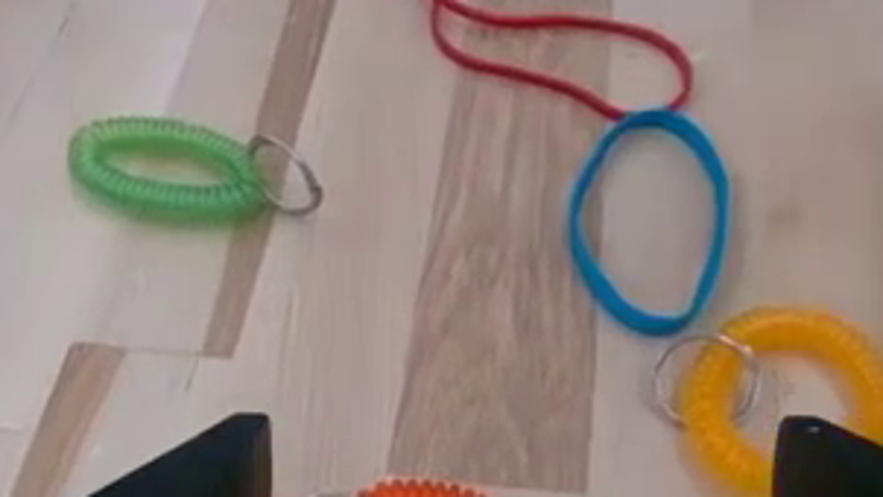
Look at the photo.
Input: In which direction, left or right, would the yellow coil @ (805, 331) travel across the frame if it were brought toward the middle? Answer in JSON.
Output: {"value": "left"}
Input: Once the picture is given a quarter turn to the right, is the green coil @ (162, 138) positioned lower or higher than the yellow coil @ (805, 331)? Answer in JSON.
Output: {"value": "higher"}
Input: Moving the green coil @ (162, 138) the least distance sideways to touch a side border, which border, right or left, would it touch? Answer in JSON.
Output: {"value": "left"}
